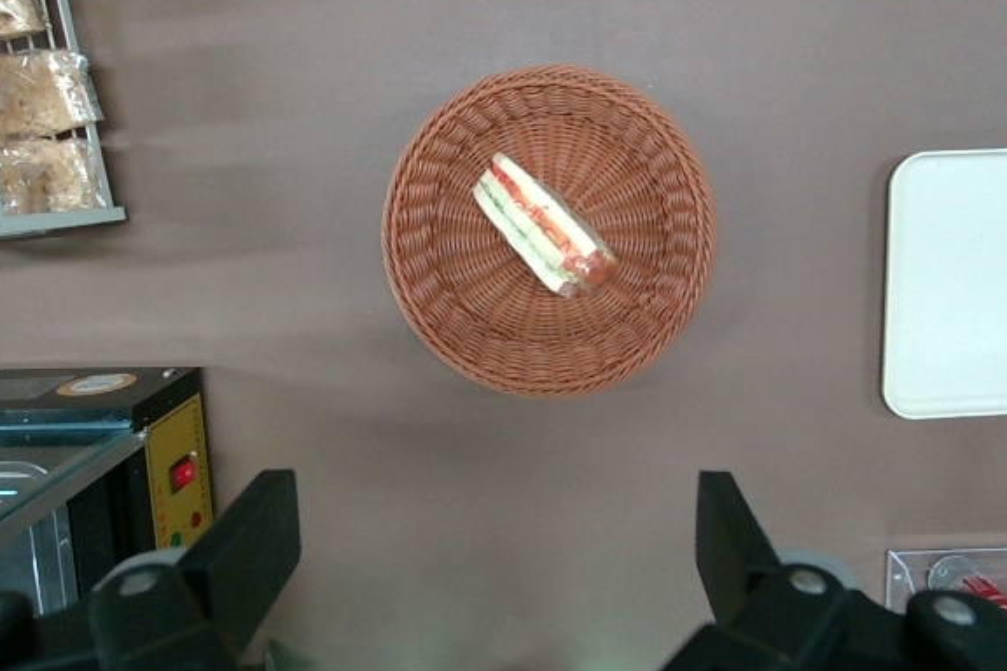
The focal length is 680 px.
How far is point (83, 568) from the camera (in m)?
0.545
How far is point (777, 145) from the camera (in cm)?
61.4
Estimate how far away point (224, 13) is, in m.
0.585
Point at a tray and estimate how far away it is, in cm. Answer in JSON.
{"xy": [997, 233], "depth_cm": 62.4}
